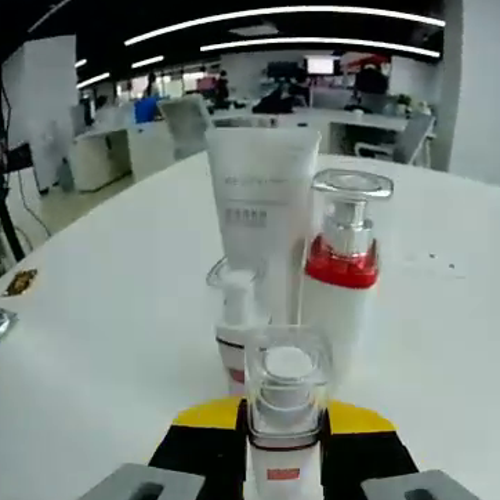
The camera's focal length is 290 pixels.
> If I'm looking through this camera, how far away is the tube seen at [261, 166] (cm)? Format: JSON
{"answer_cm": 13.7}
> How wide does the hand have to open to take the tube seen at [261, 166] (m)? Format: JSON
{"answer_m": 0.049}
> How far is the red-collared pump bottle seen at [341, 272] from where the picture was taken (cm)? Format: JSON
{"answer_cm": 14.0}
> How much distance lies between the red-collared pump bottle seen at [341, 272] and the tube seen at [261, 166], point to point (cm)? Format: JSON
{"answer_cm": 6.5}
